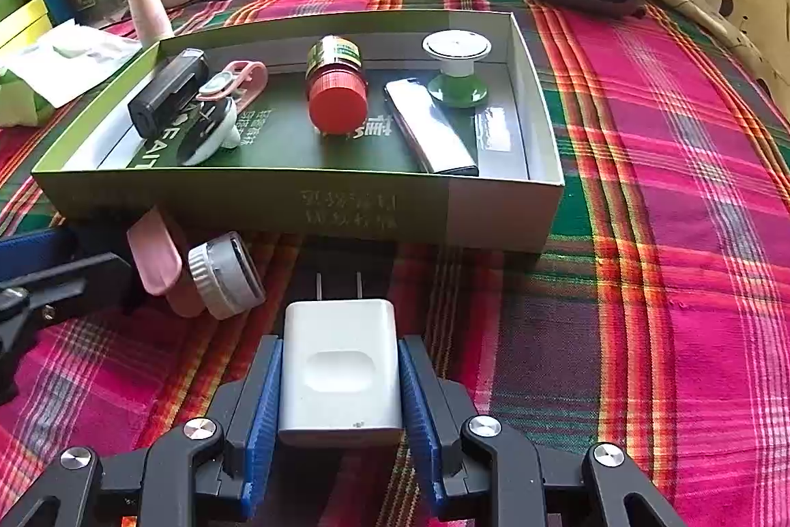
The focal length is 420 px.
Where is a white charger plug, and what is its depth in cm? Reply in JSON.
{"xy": [340, 368], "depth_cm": 10.7}
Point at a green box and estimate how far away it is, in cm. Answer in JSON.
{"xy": [295, 180], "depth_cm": 13.9}
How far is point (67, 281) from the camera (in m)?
0.122
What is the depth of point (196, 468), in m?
0.070
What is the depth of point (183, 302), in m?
0.143
